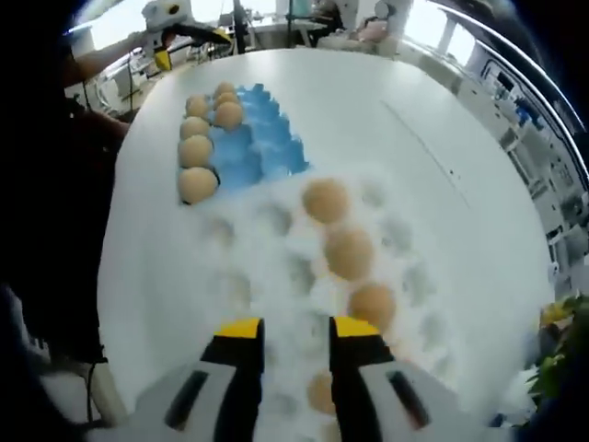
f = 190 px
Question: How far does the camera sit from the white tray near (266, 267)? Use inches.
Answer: Maybe 5.8 in.

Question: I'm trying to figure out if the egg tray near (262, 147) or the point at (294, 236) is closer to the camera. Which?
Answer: Should be the point at (294, 236).

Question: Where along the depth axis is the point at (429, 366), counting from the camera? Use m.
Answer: The depth is 0.115 m.

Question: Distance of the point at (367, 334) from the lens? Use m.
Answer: Somewhere near 0.078 m.

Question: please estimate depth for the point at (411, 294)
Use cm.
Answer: Roughly 14.4 cm.

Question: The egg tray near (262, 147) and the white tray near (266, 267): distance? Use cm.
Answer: That's roughly 12.7 cm.

